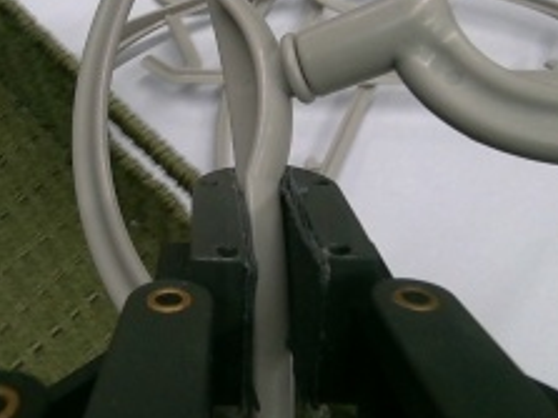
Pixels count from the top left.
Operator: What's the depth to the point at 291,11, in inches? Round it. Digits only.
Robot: 16
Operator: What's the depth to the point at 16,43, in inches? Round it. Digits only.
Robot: 10
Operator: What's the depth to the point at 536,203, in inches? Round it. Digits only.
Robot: 15
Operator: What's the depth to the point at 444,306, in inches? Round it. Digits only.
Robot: 3
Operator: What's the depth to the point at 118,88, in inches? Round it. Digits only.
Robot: 14
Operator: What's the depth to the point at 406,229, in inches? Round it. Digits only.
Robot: 14
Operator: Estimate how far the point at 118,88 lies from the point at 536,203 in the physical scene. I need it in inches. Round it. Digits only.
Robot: 11
